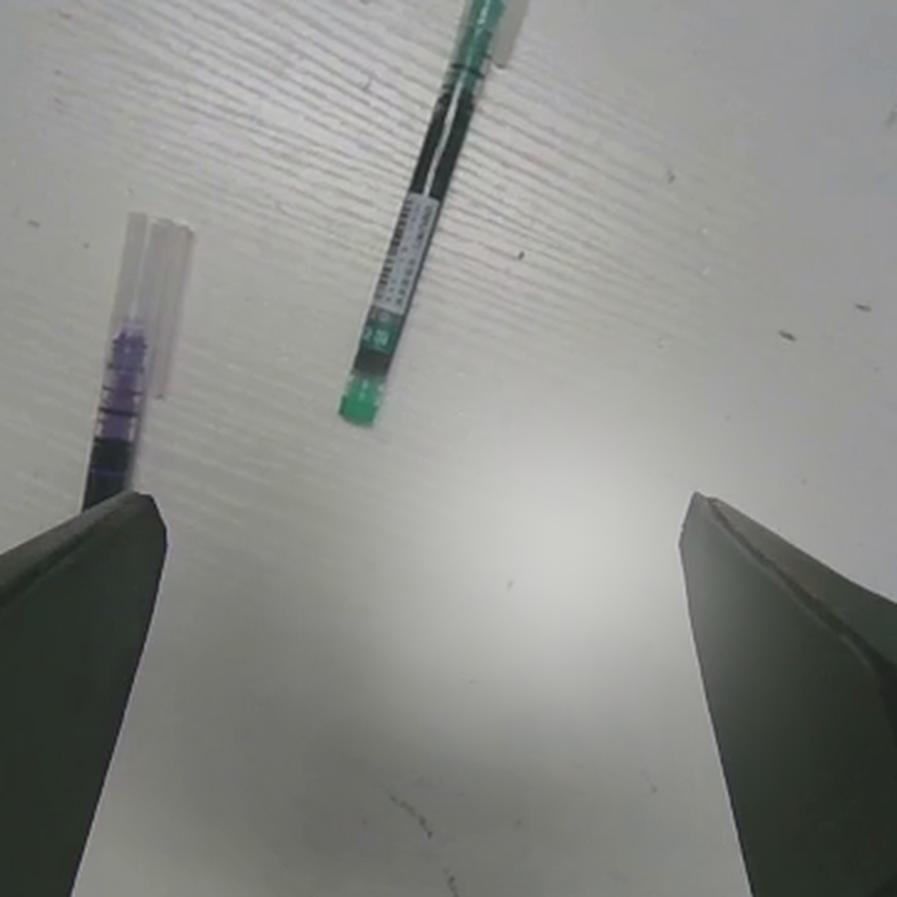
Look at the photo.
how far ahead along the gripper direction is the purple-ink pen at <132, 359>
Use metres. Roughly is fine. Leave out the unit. 0.08
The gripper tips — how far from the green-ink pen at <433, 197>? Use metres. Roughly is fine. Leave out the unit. 0.12
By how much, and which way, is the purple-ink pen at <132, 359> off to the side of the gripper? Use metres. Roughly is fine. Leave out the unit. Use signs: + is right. -0.08
